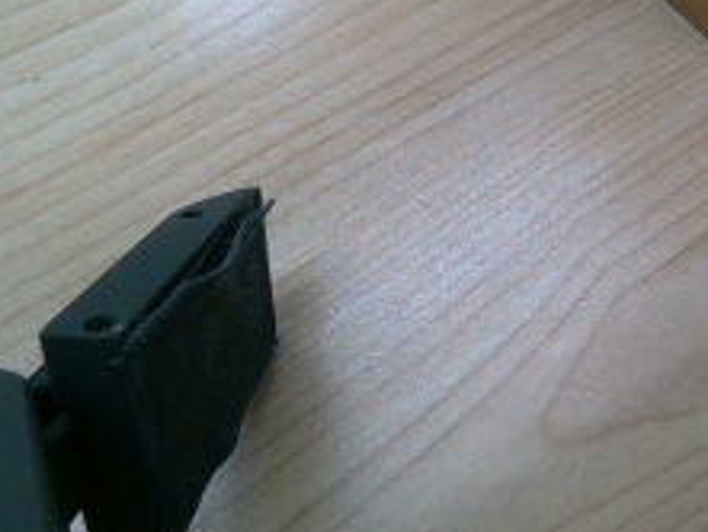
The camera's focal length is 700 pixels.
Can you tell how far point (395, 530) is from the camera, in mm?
95 mm
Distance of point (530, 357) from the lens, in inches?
3.9 in
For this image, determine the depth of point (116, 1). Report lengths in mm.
139 mm
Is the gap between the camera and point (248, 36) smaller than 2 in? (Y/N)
N
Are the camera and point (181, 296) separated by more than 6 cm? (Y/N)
Y
